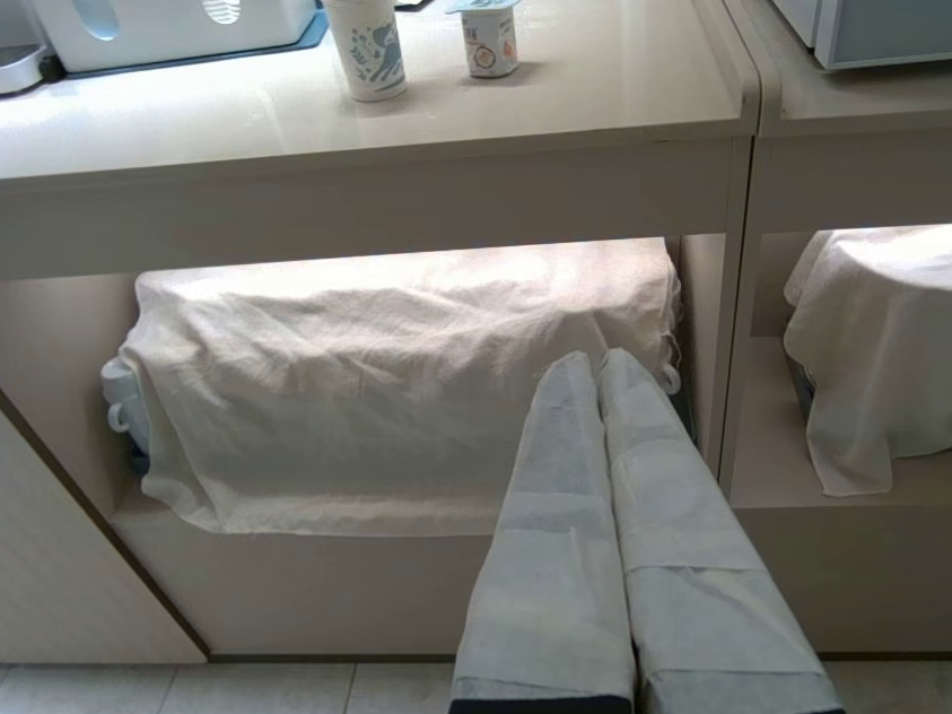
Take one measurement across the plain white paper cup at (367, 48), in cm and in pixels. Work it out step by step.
True span: about 5.5 cm
Opposite edges: (339, 52), (400, 44)
Apparent span = sqrt((400 - 339)^2 + (52 - 44)^2) = 62 px
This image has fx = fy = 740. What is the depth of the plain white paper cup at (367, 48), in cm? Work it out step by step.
Distance from the camera = focal length * true span / apparent span = 740 * 5.5 / 62 = 65.6 cm
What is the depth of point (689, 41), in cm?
71.3
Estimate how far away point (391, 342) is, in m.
0.941
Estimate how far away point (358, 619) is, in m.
1.149
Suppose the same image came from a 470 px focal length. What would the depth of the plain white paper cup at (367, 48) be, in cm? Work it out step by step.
Distance from the camera = focal length * true span / apparent span = 470 * 5.5 / 62 = 41.7 cm
